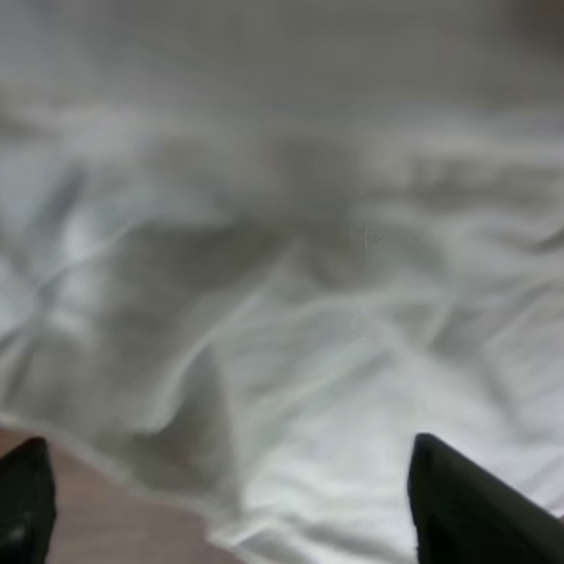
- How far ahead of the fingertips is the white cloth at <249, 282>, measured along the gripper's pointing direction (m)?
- ~0.019 m.
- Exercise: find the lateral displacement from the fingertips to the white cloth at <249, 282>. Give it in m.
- 0.004 m to the right.
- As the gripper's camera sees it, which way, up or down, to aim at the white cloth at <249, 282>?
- Up.
